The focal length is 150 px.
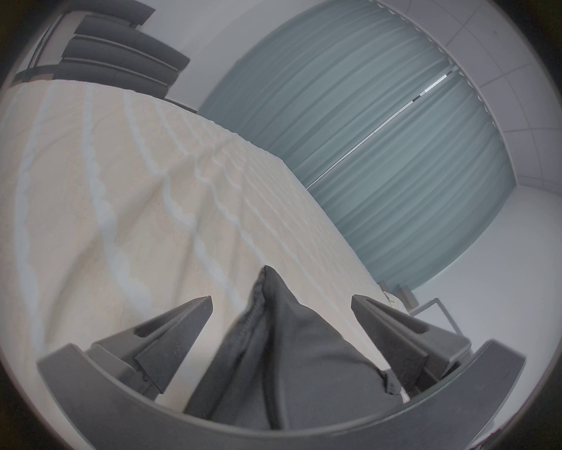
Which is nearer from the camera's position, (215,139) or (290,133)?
(215,139)

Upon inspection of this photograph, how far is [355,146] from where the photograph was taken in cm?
118.6

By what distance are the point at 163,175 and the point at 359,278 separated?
780mm

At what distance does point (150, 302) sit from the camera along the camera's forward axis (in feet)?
0.253

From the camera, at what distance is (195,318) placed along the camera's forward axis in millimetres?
70

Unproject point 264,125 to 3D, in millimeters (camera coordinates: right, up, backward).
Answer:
(-157, 1035, -1400)

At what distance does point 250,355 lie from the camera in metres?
0.101

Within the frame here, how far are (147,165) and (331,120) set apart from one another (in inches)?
59.67

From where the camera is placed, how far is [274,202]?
38.9 centimetres

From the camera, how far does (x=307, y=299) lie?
0.227 m

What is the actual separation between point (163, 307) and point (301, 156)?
1.496 m

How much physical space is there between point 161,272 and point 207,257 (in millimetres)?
49

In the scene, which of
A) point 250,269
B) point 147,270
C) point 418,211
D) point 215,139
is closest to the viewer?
point 147,270

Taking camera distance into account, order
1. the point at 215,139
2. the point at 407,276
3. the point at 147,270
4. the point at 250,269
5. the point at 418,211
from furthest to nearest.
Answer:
the point at 407,276 → the point at 418,211 → the point at 215,139 → the point at 250,269 → the point at 147,270

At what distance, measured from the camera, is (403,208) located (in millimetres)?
1182

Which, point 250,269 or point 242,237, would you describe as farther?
point 242,237

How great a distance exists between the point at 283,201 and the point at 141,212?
37.5cm

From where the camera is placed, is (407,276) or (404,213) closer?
(404,213)

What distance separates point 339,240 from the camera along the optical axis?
32.87 inches

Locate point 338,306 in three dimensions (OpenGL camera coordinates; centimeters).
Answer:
(12.8, -17.7, -29.7)

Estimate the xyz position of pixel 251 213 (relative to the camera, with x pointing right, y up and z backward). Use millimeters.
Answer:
(-49, 20, -260)

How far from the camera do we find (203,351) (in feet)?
0.271

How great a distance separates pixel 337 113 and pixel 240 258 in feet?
5.097
